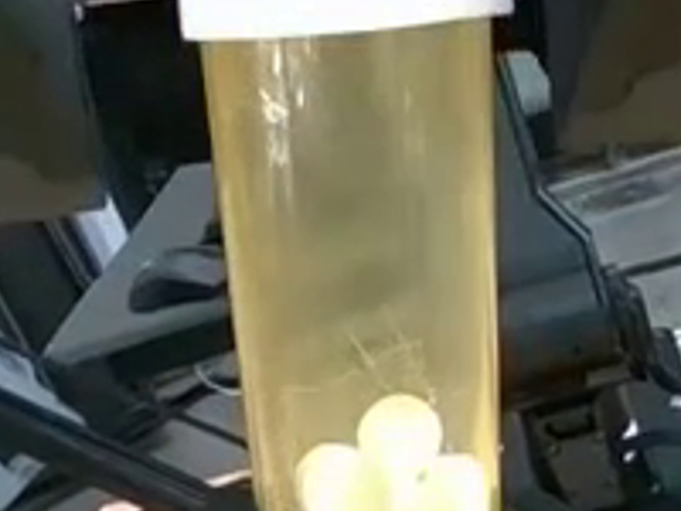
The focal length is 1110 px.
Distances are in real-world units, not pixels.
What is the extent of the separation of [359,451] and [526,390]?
1.425ft

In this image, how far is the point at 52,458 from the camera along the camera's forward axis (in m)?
0.563

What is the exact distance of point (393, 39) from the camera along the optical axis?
89mm

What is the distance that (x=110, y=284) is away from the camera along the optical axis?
1043mm

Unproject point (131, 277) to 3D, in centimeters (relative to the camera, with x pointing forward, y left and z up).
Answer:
(104.1, 20.0, -2.2)

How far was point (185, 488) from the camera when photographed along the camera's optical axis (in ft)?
1.877

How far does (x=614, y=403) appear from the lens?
54.1 centimetres

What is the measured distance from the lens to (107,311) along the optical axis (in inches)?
39.06

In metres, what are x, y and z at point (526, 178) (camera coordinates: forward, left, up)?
(0.510, -0.083, 0.034)

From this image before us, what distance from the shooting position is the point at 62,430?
561mm

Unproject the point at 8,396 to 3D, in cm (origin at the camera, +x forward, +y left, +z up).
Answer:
(55.8, 17.2, -7.3)

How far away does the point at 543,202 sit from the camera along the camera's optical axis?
0.510 m

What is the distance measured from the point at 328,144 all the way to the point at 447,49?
0.040 ft

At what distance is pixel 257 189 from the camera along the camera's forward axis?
0.304ft
